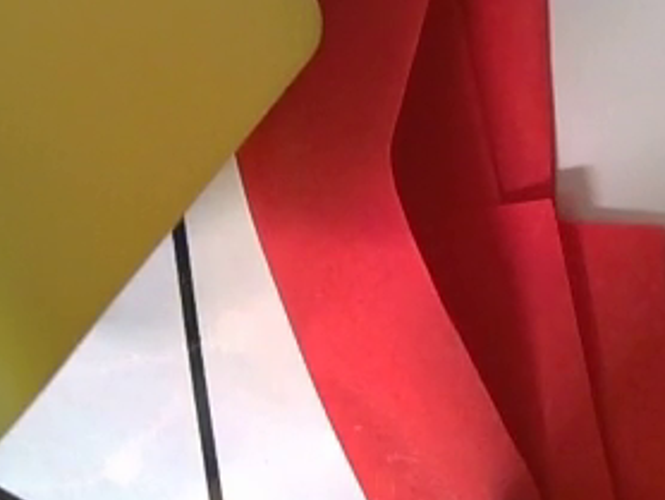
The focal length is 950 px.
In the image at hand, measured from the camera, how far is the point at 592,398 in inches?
3.22

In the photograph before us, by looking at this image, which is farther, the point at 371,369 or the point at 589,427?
the point at 371,369

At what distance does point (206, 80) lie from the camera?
6.4 centimetres

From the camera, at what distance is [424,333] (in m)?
0.10

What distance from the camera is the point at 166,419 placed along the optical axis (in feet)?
0.49

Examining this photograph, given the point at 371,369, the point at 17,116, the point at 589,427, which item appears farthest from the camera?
the point at 371,369

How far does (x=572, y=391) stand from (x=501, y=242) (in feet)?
0.05

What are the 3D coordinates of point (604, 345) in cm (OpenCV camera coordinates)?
(2.4, 0.8, 8.0)

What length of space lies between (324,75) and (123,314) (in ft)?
0.24

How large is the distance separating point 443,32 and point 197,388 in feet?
0.24

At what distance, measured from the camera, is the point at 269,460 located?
12.9cm

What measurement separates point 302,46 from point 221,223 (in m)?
0.05

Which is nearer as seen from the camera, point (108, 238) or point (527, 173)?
point (108, 238)

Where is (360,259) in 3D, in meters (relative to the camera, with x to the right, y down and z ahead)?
(0.003, 0.001, 0.101)

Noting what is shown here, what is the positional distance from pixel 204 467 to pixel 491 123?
0.08 meters

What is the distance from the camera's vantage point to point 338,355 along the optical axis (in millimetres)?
110

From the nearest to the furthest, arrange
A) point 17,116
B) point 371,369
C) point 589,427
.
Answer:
point 17,116, point 589,427, point 371,369

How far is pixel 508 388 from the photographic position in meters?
0.09

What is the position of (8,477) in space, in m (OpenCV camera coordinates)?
(-0.068, 0.049, 0.214)

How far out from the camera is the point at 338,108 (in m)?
0.10

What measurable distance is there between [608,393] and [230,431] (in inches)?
2.66

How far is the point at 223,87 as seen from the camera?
0.215 feet
